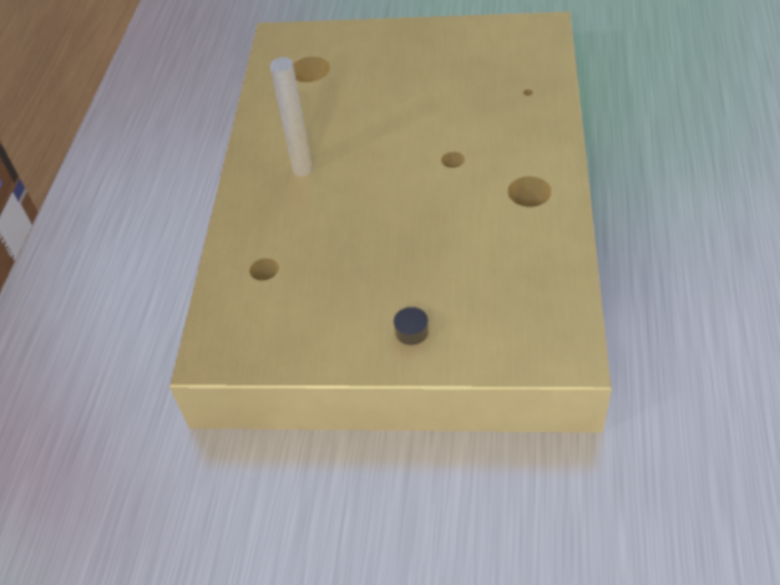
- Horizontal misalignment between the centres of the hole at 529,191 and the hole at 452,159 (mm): 35
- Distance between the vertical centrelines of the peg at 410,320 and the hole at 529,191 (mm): 79
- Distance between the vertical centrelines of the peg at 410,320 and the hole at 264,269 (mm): 63
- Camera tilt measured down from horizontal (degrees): 51
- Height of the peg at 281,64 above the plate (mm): 52
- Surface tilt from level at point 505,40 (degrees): 0
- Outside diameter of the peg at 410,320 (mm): 12
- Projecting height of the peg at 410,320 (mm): 6
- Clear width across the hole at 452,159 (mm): 10
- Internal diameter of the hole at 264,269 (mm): 11
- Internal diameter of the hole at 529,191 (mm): 17
